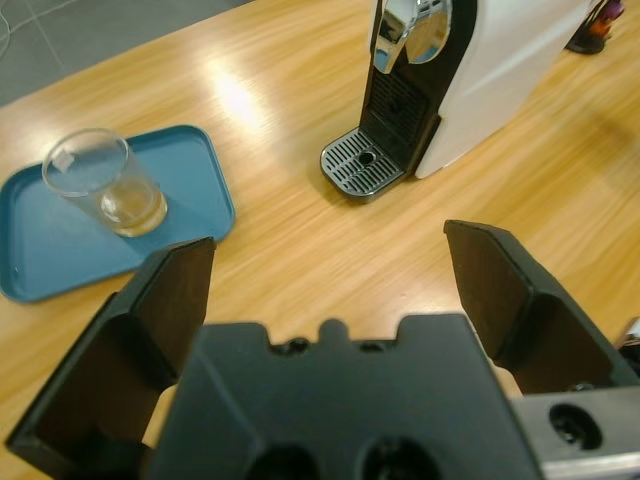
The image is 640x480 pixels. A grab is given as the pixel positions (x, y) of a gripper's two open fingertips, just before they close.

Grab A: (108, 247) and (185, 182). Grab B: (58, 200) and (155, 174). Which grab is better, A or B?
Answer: B

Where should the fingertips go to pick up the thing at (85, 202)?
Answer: [[70, 214], [148, 157]]

